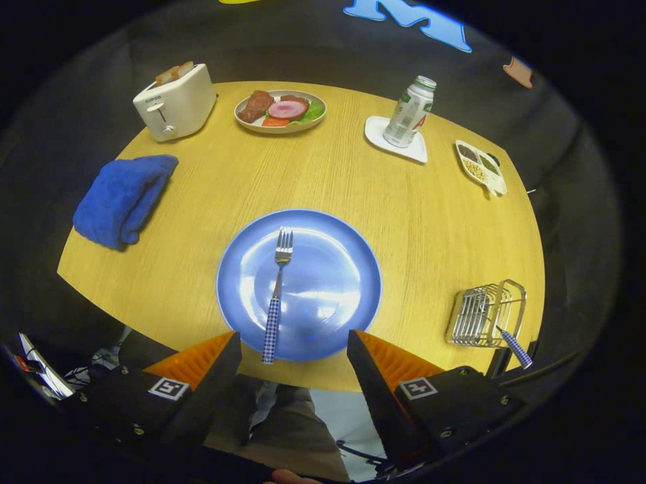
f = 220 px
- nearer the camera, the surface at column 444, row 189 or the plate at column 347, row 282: plate at column 347, row 282
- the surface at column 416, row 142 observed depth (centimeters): 19
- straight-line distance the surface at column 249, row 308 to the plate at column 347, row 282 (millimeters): 58
